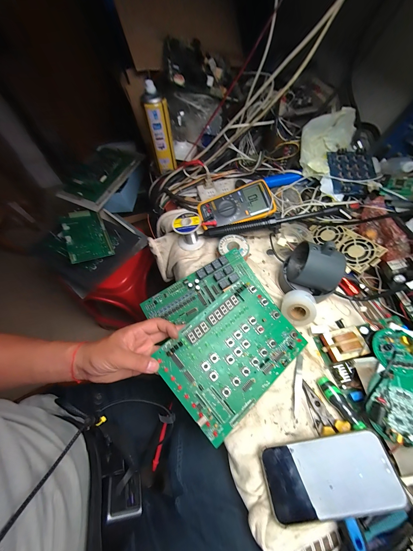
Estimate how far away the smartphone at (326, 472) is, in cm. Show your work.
Opposite edges: (269, 493), (395, 469)
True size parallel to the image plane ≈ 17.0 cm
Size in pixels = √((395 - 269)² + (493 - 469)²) = 128 px
Focal length ≈ 210 px
Depth = focal length · true size / size in pixels = 210 · 17.0 / 128 = 27.9 cm
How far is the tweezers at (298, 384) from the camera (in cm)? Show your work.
Opposite edges: (300, 354), (295, 423)
True size parallel to the image plane ≈ 11.6 cm
Size in pixels = √((300 - 295)² + (423 - 354)²) = 69 px
Depth = focal length · true size / size in pixels = 210 · 11.6 / 69 = 35.3 cm
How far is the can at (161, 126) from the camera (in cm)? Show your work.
Opposite edges: (147, 78), (171, 170)
True size parallel to the image plane ≈ 26.2 cm
Size in pixels = √((171 - 147)² + (170 - 78)²) = 95 px
Depth = focal length · true size / size in pixels = 210 · 26.2 / 95 = 57.9 cm
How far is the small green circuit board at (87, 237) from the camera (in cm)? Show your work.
Opposite edges: (80, 210), (93, 260)
True size parallel to the image plane ≈ 16.2 cm
Size in pixels = √((93 - 80)² + (260 - 210)²) = 52 px
Depth = focal length · true size / size in pixels = 210 · 16.2 / 52 = 65.4 cm
